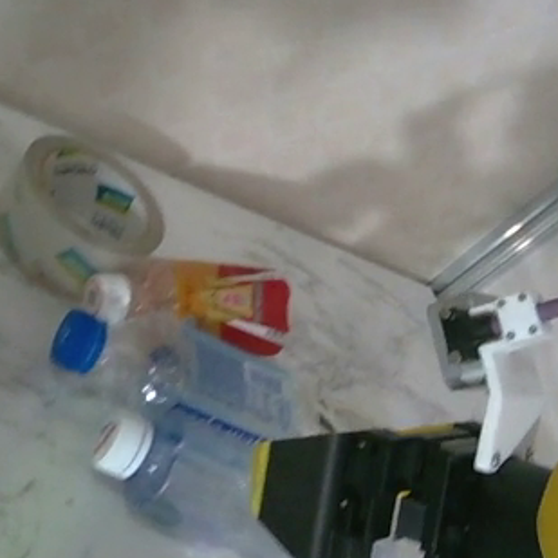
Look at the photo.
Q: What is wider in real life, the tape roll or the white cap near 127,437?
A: The tape roll.
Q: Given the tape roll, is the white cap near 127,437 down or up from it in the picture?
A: Down.
